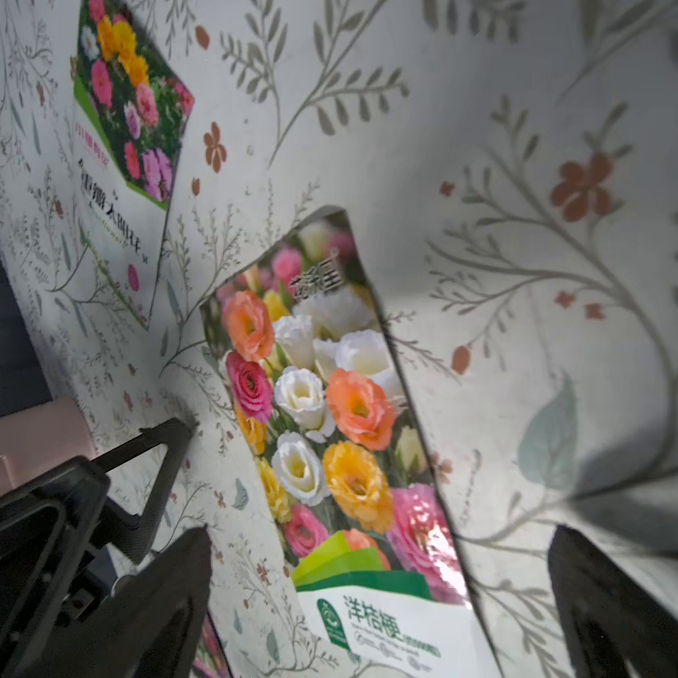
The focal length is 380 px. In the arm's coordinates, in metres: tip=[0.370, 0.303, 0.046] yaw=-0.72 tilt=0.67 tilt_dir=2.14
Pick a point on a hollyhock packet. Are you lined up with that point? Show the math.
Hollyhock packet: at (299, 351)
Going straight down, the gripper lands at: (455, 475)
Gap right in the picture: about -0.071 m
Gap up in the picture: about 0.024 m
Picture right, in the arm's axes = (cos(yaw), sin(yaw)) = (cos(-0.72), sin(-0.72)) = (0.752, -0.659)
Picture up, in the arm's axes = (-sin(yaw), cos(yaw)) = (0.659, 0.752)
Move = gap right * picture right + gap up * picture up = -0.071 * (0.752, -0.659) + 0.024 * (0.659, 0.752) = (-0.038, 0.065) m
Target = tip + move = (0.370, 0.303) + (-0.038, 0.065) = (0.332, 0.368) m
Length of the move = sqrt((-0.038)^2 + 0.065^2) = 0.075 m
Lined up (within 0.02 m)? 0.075 >= 0.02, so no
